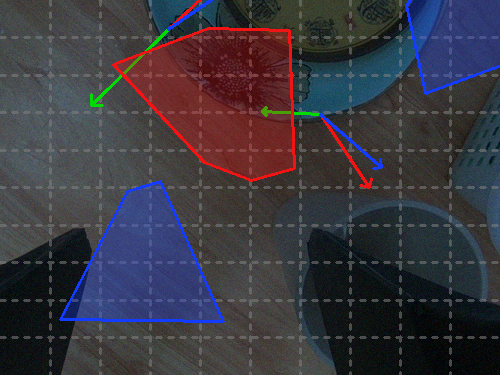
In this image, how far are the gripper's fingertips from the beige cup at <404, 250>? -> Looks like 0.137 meters.
